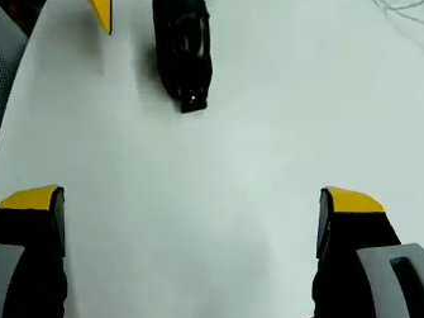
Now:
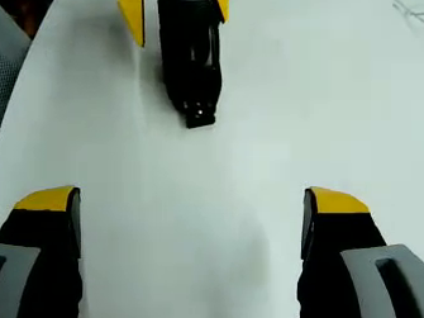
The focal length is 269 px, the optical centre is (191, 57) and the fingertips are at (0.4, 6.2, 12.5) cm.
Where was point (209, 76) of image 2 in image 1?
[201, 64]
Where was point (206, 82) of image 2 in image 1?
[199, 70]
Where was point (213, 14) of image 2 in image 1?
[205, 9]
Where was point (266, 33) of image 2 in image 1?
[253, 29]
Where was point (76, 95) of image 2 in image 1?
[72, 92]
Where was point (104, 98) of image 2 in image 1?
[99, 94]
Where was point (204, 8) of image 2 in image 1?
[195, 2]
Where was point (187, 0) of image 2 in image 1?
out of view
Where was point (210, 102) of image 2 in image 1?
[202, 88]
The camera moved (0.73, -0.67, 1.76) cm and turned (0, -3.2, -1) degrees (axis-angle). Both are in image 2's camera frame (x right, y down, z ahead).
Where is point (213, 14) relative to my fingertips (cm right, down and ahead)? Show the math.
Same point in image 1: (205, 9)
Lens distortion: small
Corrected for the turn = (205, 9) rotated by (0, 3.2, 1) degrees = (221, 9)
Parallax in x = 221 − 213 = 8 px, too small to triangulate
Estimated depth ≈ 20.6 cm
Right of the camera = (x − centre x) × depth ÷ focal length = (213 − 191) × 20.6 ÷ 269 = 1.7 cm
Down from the camera = (y − centre y) × depth ÷ focal length = (14 − 57) × 20.6 ÷ 269 = -3.3 cm
From the fingertips = (right, down, depth) − fingertips = (1.7, -3.3, 20.6) − (0.4, 6.2, 12.5) = (1.3, -9.5, 8.1) cm
Would the fingertips close on that exact spot? no
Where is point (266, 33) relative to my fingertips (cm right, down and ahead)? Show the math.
Same point in image 1: (253, 29)
Lens distortion: small
Corrected for the turn = (253, 29) rotated by (0, 3.2, 1) degrees = (270, 30)
Parallax in x = 270 − 266 = 4 px, too small to triangulate
Estimated depth ≈ 30.6 cm
Right of the camera ≈ 8.8 cm
Down from the camera ≈ -2.8 cm
From the fingertips = (right, down, depth) − fingertips = (8.8, -2.8, 30.6) − (0.4, 6.2, 12.5) = (8.4, -9.0, 18.1) cm
Would the fingertips close on that exact spot? no
